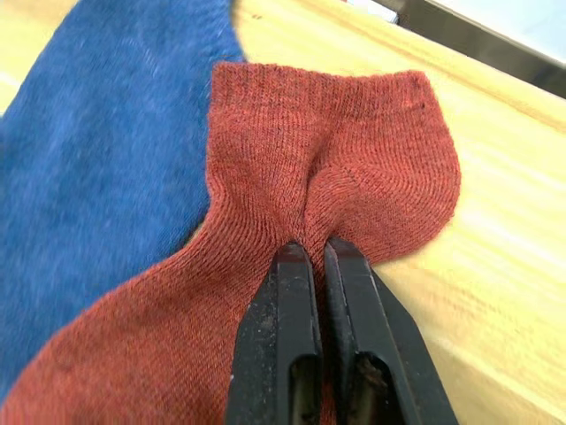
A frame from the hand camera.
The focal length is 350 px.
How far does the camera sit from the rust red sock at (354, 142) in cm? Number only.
11.3
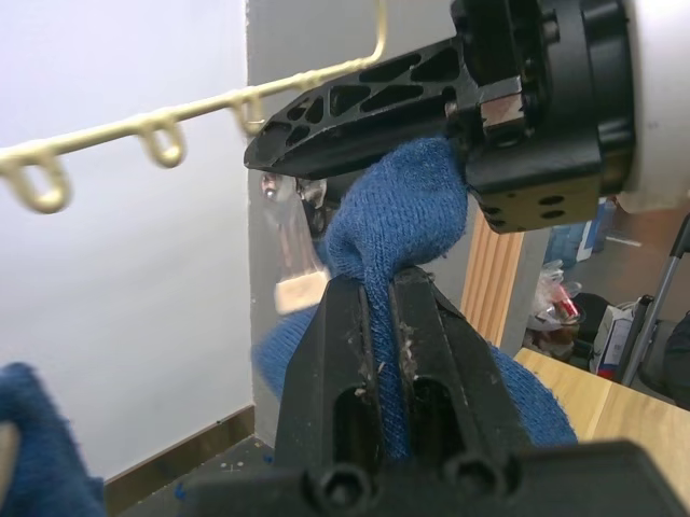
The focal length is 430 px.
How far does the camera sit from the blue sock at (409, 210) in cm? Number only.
9.7
